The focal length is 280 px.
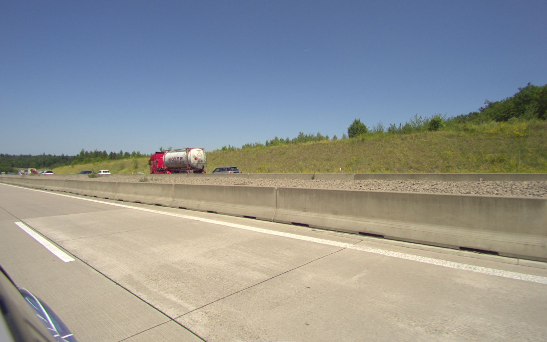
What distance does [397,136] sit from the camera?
34.9 meters

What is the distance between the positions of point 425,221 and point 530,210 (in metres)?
1.63

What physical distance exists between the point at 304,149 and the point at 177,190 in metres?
32.0

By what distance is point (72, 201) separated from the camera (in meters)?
15.0

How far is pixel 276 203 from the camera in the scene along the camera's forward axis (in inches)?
337

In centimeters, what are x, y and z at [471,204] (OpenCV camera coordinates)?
(382, 63, 536)

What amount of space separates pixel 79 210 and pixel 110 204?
7.97 ft

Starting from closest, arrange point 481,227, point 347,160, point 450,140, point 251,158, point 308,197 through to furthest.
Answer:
point 481,227 → point 308,197 → point 450,140 → point 347,160 → point 251,158

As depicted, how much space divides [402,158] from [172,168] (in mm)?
31031

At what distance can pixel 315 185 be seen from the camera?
931 centimetres

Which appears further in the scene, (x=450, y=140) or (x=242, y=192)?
(x=450, y=140)

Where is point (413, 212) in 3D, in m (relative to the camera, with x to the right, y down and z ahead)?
(3.04, 0.87, 6.00)

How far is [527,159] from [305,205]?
2584cm

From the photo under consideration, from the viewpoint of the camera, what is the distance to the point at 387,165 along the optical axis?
30.5 metres

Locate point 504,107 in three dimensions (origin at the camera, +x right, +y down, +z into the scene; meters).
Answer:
(62.51, -16.10, 75.33)

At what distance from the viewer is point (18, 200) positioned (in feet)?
52.8

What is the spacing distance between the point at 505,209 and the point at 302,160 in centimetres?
3493

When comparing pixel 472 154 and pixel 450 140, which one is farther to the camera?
pixel 450 140

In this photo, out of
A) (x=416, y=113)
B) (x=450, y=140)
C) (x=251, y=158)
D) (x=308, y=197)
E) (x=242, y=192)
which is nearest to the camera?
(x=308, y=197)

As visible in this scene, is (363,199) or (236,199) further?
(236,199)

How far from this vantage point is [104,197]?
56.9 feet

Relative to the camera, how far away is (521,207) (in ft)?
16.0

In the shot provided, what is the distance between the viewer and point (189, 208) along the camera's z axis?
11411 mm
